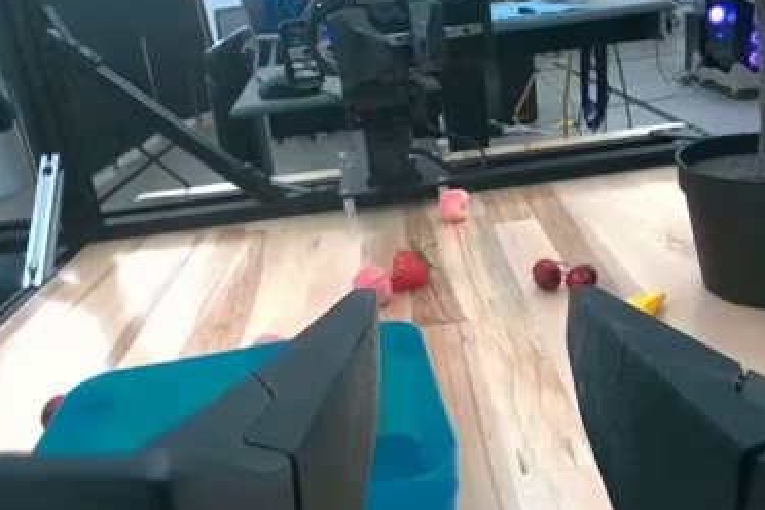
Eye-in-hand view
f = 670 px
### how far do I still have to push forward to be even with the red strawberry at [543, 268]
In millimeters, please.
374 mm

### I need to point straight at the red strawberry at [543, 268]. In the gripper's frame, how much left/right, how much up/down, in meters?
right 0.092 m, then down 0.181 m

